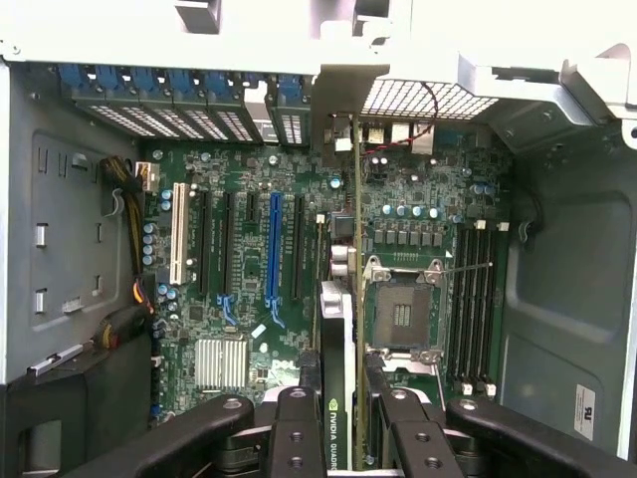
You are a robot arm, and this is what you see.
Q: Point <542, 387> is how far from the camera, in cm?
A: 29.0 cm
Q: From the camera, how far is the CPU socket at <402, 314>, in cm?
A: 34.8 cm
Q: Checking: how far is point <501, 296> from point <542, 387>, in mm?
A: 85 mm
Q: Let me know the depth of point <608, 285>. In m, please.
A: 0.225 m
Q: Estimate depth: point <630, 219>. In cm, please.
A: 20.8 cm
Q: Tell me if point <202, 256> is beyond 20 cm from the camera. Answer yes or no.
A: Yes
